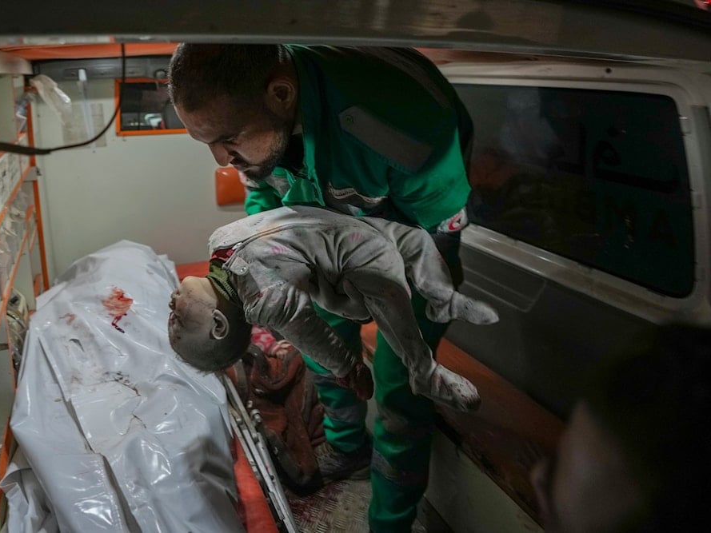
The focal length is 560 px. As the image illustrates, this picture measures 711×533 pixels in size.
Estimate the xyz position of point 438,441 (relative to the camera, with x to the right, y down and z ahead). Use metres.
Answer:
(0.20, 0.43, 1.37)

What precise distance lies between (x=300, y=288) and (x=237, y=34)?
1.30 ft

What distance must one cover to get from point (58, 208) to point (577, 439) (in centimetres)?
191

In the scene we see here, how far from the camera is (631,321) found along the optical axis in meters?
1.34

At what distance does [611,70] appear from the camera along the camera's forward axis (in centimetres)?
131

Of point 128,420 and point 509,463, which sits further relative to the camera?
point 128,420

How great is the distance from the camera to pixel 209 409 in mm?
1575

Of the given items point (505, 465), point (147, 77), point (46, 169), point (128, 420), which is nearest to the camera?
point (147, 77)

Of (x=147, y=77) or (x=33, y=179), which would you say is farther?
(x=33, y=179)

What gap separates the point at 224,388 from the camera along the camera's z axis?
1.64 metres

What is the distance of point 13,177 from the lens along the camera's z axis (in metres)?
1.63

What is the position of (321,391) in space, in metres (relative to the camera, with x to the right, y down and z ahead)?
(-0.09, 0.34, 1.51)

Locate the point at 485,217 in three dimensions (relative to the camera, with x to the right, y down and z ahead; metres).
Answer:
(0.43, -0.16, 1.85)

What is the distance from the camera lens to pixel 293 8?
18.2 inches

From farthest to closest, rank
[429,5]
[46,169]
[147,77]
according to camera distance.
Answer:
1. [46,169]
2. [147,77]
3. [429,5]

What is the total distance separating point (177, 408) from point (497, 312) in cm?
98

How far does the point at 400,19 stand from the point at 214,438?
1.31 meters

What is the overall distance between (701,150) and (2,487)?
69.0 inches

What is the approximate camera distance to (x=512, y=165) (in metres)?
1.77

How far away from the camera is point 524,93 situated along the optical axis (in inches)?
65.3

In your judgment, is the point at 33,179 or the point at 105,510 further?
the point at 33,179

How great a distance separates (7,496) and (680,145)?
174 centimetres

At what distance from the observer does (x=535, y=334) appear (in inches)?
64.7
